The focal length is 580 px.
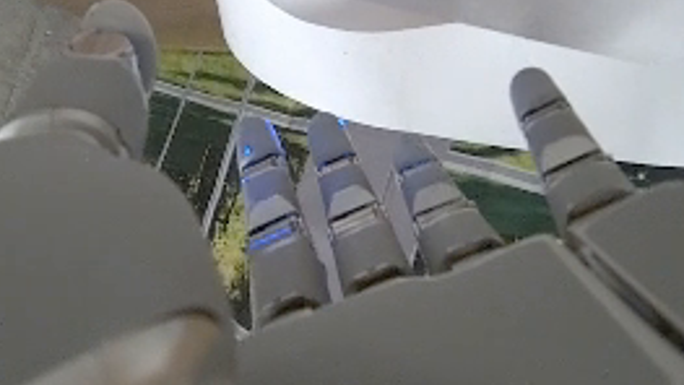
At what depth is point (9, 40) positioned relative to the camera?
2.278 feet

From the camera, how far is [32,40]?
2.342ft

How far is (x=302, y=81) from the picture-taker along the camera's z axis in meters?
0.318

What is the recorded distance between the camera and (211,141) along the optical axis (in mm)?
689

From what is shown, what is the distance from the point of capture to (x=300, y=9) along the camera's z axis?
269 mm

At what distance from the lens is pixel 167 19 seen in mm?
631

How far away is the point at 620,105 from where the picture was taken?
0.279m

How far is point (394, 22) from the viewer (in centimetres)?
27.3

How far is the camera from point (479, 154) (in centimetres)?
45.5
